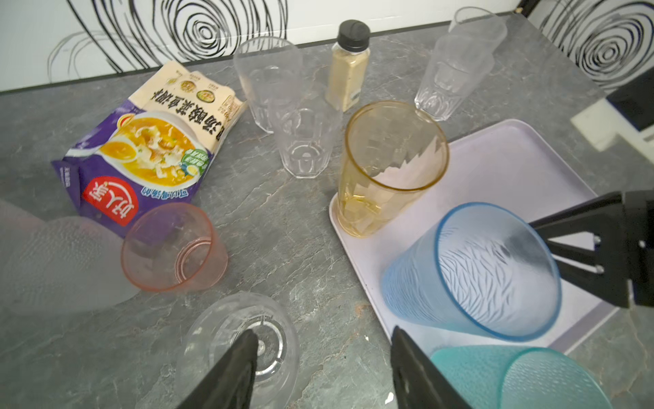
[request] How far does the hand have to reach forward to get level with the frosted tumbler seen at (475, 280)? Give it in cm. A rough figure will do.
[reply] around 9 centimeters
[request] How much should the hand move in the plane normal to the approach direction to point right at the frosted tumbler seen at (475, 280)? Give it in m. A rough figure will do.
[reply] right 0.13 meters, then down 0.06 meters
